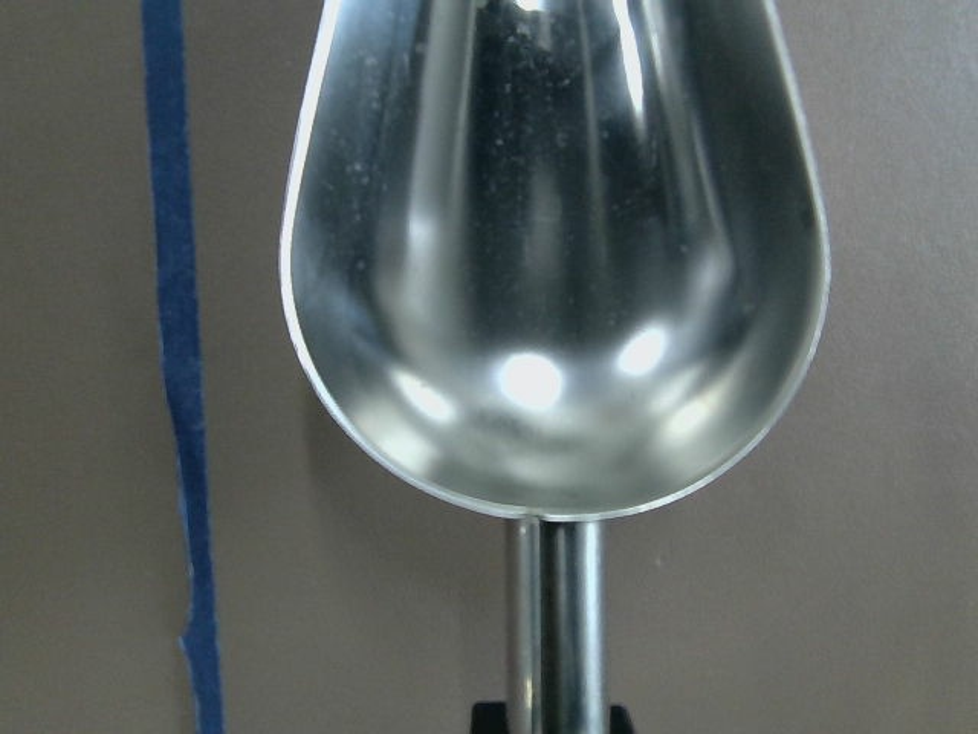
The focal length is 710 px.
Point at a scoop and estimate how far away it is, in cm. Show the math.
Position in the image: (555, 243)
Opposite edges: (304, 367), (806, 367)
Span in pixels = 806 - 304 = 502 px
Physical span ~ 10.6 cm
Distance from the camera = focal length * physical span / span in pixels = 710 * 10.6 / 502 = 15.0 cm
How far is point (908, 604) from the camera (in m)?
0.199
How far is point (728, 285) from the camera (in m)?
0.157
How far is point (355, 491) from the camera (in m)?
0.185
